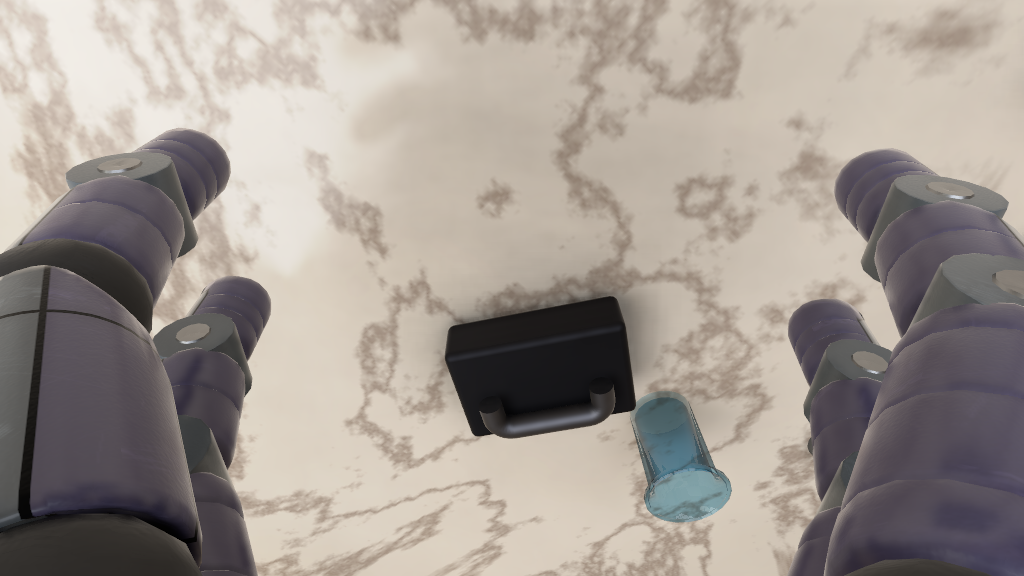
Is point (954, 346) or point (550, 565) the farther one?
point (550, 565)

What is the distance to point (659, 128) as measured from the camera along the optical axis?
23.3 centimetres

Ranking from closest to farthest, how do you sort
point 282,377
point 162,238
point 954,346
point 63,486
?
1. point 63,486
2. point 954,346
3. point 162,238
4. point 282,377

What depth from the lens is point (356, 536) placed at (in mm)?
387

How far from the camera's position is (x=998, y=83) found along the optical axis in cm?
22.6

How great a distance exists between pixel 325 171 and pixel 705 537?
1.174ft

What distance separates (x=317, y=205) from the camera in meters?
0.250

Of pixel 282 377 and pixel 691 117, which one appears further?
pixel 282 377

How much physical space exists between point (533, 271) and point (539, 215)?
31 millimetres

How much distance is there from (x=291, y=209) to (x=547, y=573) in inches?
13.02

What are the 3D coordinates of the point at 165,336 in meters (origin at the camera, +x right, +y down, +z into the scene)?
(-0.088, 0.012, 0.137)

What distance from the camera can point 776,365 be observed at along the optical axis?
0.307 meters

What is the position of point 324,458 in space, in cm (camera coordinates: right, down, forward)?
(-11.8, 10.7, 34.2)

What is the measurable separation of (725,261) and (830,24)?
0.355 feet

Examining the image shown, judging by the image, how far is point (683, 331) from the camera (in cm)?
29.3

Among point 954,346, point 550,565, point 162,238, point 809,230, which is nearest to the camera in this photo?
point 954,346

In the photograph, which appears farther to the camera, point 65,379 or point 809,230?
point 809,230

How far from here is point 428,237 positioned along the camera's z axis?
0.260 metres

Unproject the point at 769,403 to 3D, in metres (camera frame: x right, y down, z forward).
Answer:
(0.153, 0.069, 0.323)

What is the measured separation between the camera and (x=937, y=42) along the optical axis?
0.711 feet

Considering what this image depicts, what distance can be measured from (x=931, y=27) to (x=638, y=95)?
0.378 ft

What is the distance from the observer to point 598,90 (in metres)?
0.224

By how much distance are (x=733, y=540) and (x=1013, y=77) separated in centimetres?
32.5
